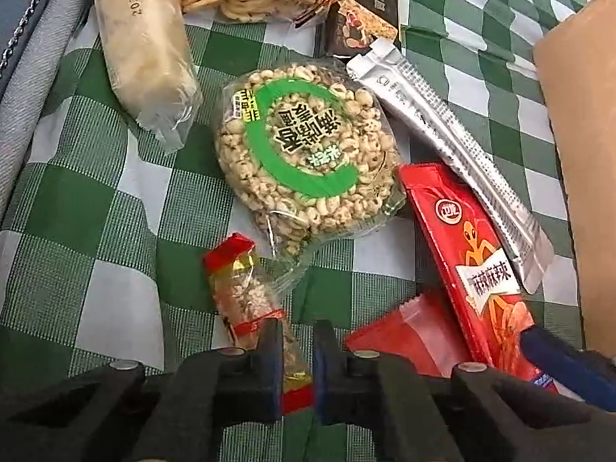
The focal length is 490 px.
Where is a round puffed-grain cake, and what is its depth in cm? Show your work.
Position in the image: (306, 149)
Edge pixels: (269, 67), (346, 237)
Span in pixels = √((346 − 269)² + (237 − 67)²) = 187 px
Actual span ≈ 8.3 cm
Depth = focal length × actual span ÷ span in pixels = 490 × 8.3 ÷ 187 = 21.7 cm
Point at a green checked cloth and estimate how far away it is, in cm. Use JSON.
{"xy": [82, 181], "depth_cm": 16.2}
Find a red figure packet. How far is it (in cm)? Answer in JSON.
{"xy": [469, 260], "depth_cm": 21.2}
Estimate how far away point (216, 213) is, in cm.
20.6
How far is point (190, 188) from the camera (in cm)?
20.6
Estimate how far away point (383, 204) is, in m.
0.213
